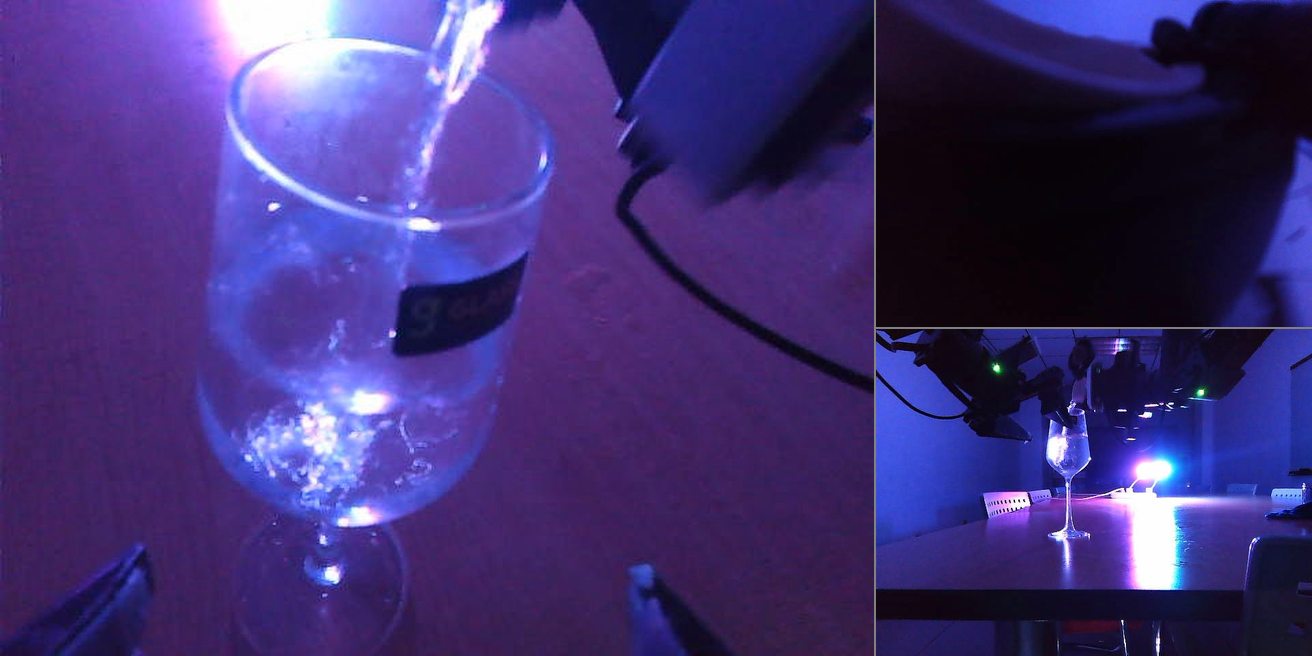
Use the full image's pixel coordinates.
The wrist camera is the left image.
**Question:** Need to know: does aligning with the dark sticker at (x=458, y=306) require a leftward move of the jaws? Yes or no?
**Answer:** No

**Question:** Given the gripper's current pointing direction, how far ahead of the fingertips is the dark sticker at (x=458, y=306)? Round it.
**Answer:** 1 in

